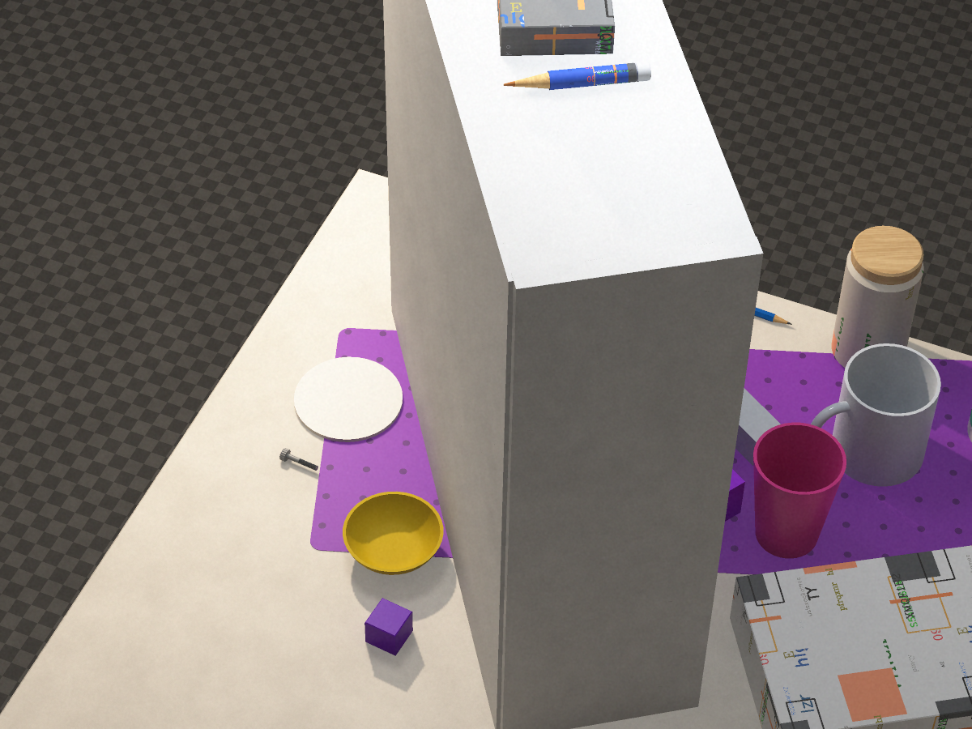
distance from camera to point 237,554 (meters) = 2.1
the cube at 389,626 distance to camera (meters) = 2.0
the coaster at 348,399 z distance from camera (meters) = 2.2
